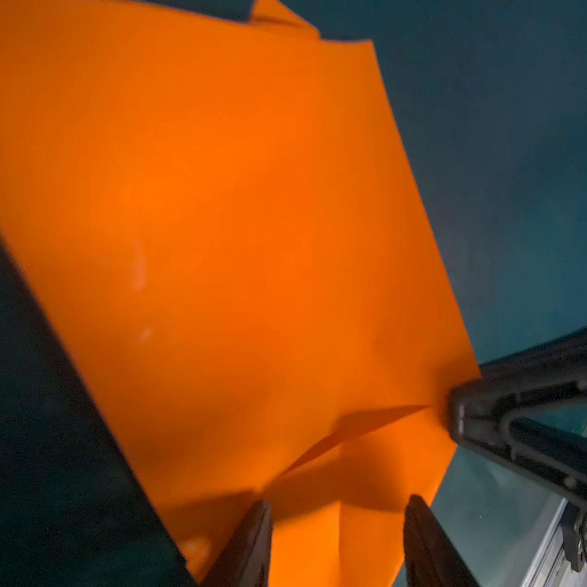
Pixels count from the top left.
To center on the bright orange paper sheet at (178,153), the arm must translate left.
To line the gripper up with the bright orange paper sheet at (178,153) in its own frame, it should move 1.3 in left and 3.3 in up.
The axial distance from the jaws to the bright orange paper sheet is 0.6 in.
